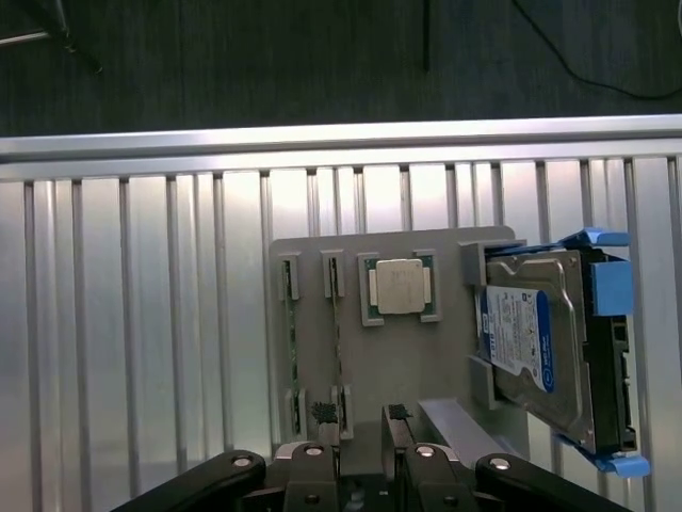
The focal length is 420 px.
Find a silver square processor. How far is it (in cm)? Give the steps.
Pixel: (399, 276)
Opposite edges: (399, 259), (401, 313)
Span in pixels = sqrt((401 - 399)^2 + (313 - 259)^2) = 54 px
Real span: about 4.3 cm
Depth = focal length * real span / span in pixels = 420 * 4.3 / 54 = 33.4 cm
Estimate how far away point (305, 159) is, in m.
0.36
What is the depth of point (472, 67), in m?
1.25
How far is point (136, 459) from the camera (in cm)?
34.8
